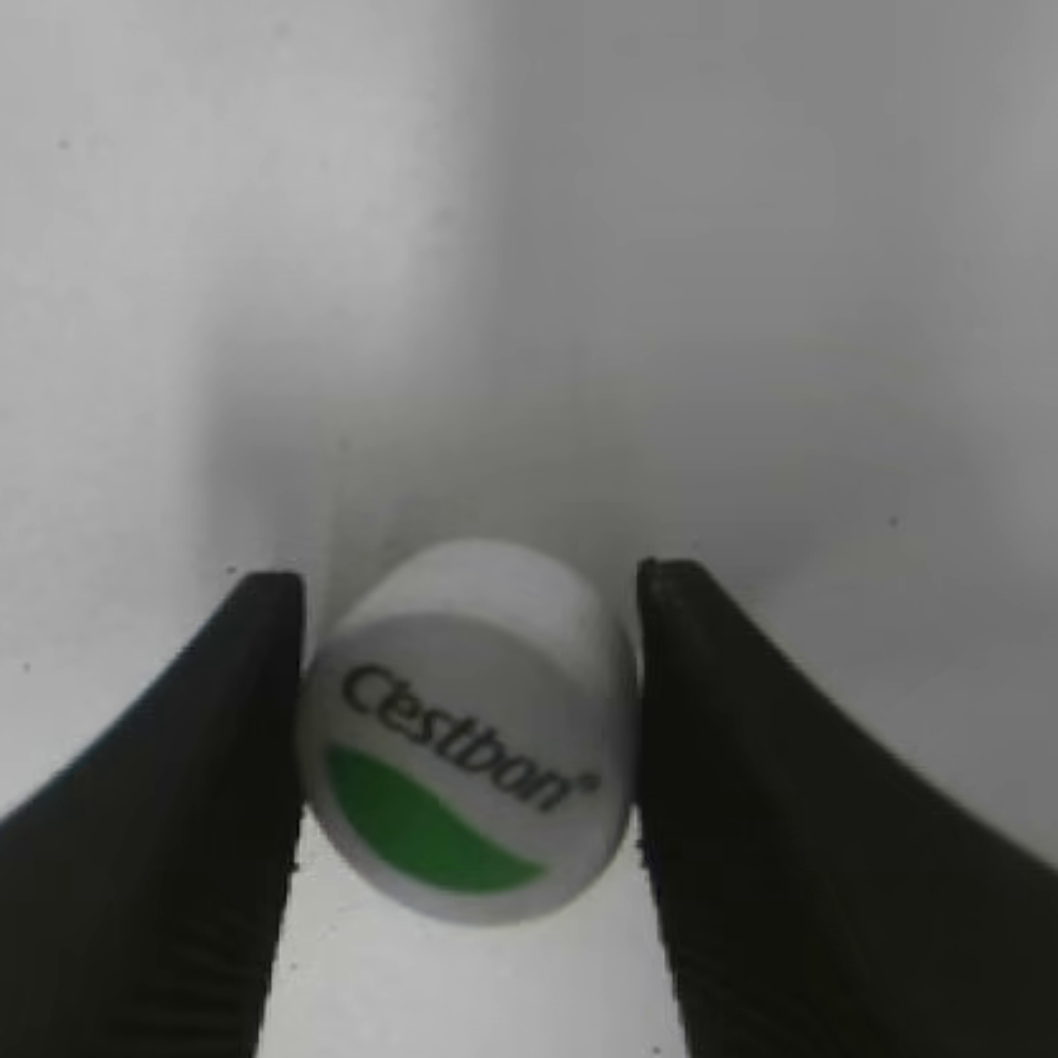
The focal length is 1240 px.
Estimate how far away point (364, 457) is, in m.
0.12
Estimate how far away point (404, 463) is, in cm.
11.5
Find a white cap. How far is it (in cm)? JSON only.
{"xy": [470, 696], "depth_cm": 10.2}
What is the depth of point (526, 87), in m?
0.11
